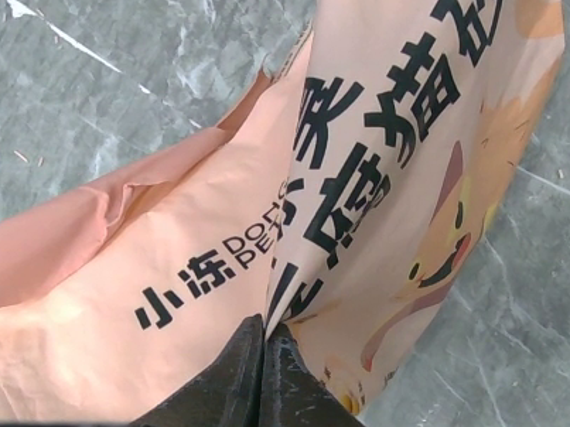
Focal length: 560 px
Query: Tell me how far into the scene the pouch at (378, 207) sits, measured from the camera. Give it in inches. Tell me briefly.
Result: The camera is separated from the pouch at (378, 207) by 5.8 inches.
Query: Give an estimate of the distance between the spot at (296, 256) and the pouch at (378, 207). Give it in inches. Tell me briefly.
Result: Straight-line distance, the spot at (296, 256) to the pouch at (378, 207): 1.2 inches.
Query: Verify: the spot at (381, 4) has smaller depth from the camera than the spot at (538, 260).
Result: yes
Query: The spot at (487, 17) is further than the spot at (296, 256) by how much? Give it in inches. Tell me briefly.
Result: With the spot at (296, 256) set to zero depth, the spot at (487, 17) sits at 0.8 inches.
Query: Give me the depth of the spot at (214, 48). Give it in inches. Tell me briefly.
Result: Along the camera's viewing axis, the spot at (214, 48) is 13.4 inches out.
Query: distance from camera to the spot at (218, 403)? Give it in inches. Tell me briefly.
Result: The depth of the spot at (218, 403) is 3.4 inches.
Query: What's the depth of the spot at (337, 204) in this frame? Give it in inches. Tell me briefly.
Result: In camera coordinates, the spot at (337, 204) has a depth of 5.1 inches.
